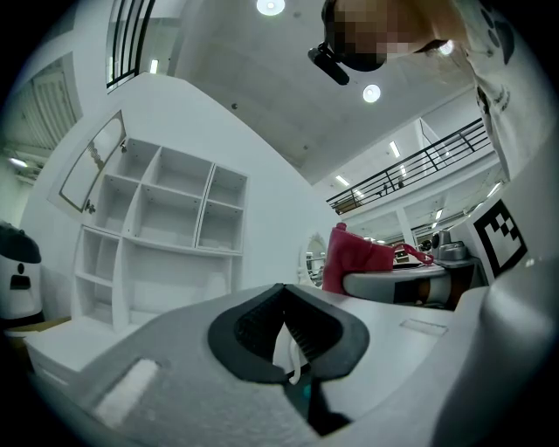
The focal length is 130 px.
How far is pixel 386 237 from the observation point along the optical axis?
5.163 meters

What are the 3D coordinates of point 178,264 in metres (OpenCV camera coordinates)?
(-0.679, 0.285, 0.724)

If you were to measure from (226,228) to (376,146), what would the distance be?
5961 millimetres

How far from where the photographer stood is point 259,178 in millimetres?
1387

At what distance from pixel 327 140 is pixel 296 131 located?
1.226 m

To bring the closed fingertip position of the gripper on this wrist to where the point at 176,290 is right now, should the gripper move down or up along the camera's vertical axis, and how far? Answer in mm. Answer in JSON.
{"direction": "down", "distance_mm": 390}

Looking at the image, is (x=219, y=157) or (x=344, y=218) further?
(x=344, y=218)

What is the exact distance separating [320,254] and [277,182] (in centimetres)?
103.0

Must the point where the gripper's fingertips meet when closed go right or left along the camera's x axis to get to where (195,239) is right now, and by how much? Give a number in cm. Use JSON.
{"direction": "left", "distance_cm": 47.4}

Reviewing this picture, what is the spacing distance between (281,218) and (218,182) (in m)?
0.703

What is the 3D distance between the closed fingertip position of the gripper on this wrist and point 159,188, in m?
0.880

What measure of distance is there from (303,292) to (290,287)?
0.012 m

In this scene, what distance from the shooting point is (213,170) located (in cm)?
82.5

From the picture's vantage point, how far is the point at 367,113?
3.077 m

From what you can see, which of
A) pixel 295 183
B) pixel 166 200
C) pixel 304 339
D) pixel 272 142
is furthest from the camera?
pixel 272 142

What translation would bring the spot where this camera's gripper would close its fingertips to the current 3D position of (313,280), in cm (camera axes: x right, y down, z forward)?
(33.3, 56.8, 119.8)

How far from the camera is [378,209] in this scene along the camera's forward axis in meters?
3.239

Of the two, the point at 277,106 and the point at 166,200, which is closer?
the point at 166,200

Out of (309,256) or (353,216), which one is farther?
(353,216)

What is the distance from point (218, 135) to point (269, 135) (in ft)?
12.321

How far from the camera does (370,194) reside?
392.7 cm

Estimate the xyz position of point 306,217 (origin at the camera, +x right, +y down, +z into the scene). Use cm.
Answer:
(31.8, -5.6, 164.0)

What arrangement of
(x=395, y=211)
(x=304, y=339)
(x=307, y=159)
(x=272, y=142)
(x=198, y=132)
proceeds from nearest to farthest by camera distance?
1. (x=304, y=339)
2. (x=198, y=132)
3. (x=395, y=211)
4. (x=272, y=142)
5. (x=307, y=159)

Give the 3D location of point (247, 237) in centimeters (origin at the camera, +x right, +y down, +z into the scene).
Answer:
(-27.7, 12.4, 107.2)

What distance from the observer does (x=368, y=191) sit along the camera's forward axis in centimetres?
392.7

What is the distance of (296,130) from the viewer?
409.7 cm

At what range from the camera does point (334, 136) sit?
4169mm
